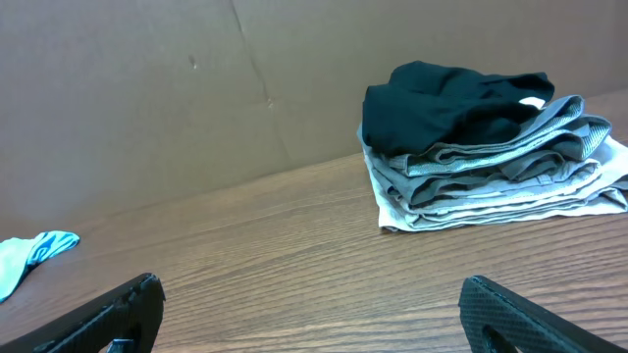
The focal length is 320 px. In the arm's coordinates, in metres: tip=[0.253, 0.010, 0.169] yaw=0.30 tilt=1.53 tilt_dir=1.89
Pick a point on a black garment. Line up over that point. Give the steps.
Black garment: pixel (445, 104)
Spot straight below the gripper: below the image
Offset right in the image ≈ 0.137 m
Offset up in the image ≈ 0.284 m
Image right, in the arm's axes = (cos(yaw), sin(yaw)) = (cos(0.30), sin(0.30)) = (0.955, 0.296)
Image up, in the arm's axes = (-sin(yaw), cos(yaw)) = (-0.296, 0.955)
Move = offset right * image right + offset up * image up = 0.137 * (0.955, 0.296) + 0.284 * (-0.296, 0.955) = (0.047, 0.312) m
Goal = tip + move = (0.253, 0.010) + (0.047, 0.312) = (0.300, 0.322) m
Length of the move = sqrt(0.047^2 + 0.312^2) = 0.316 m
Already lined up (within 0.02 m)? 0.316 >= 0.02, so no
